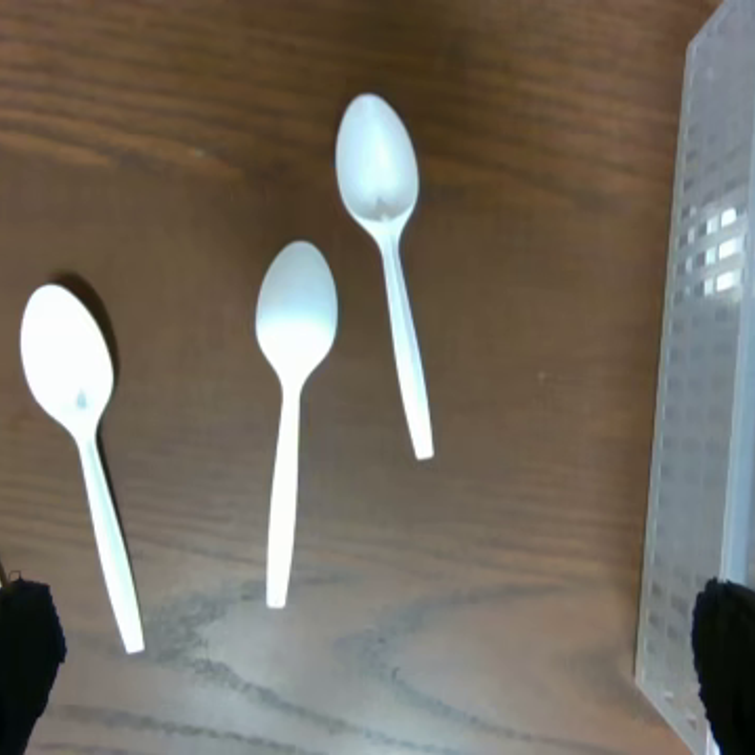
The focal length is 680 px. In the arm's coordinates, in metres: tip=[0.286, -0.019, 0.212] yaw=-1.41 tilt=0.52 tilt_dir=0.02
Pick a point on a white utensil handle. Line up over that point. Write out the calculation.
White utensil handle: pixel (118, 577)
Going straight down, the gripper lands at: (326, 480)
Offset right in the image ≈ -0.094 m
Offset up in the image ≈ -0.044 m
Image right, in the arm's axes = (cos(yaw), sin(yaw)) = (cos(-1.41), sin(-1.41)) = (0.160, -0.987)
Image up, in the arm's axes = (-sin(yaw), cos(yaw)) = (0.987, 0.160)
Move = offset right * image right + offset up * image up = -0.094 * (0.160, -0.987) + (-0.044) * (0.987, 0.160) = (-0.058, 0.086) m
Goal = tip + move = (0.286, -0.019) + (-0.058, 0.086) = (0.228, 0.067) m
Distance to move = sqrt((-0.058)^2 + 0.086^2) = 0.104 m
Lined up to begin with (within 0.02 m)? 0.104 >= 0.02, so no
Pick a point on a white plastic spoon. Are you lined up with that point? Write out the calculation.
White plastic spoon: pixel (294, 307)
Going straight down, the gripper lands at: (326, 480)
Offset right in the image ≈ -0.016 m
Offset up in the image ≈ 0.081 m
Image right, in the arm's axes = (cos(yaw), sin(yaw)) = (cos(-1.41), sin(-1.41)) = (0.160, -0.987)
Image up, in the arm's axes = (-sin(yaw), cos(yaw)) = (0.987, 0.160)
Move = offset right * image right + offset up * image up = -0.016 * (0.160, -0.987) + 0.081 * (0.987, 0.160) = (0.077, 0.029) m
Goal = tip + move = (0.286, -0.019) + (0.077, 0.029) = (0.363, 0.010) m
Distance to move = sqrt(0.077^2 + 0.029^2) = 0.082 m
Lined up (within 0.02 m)? 0.082 >= 0.02, so no
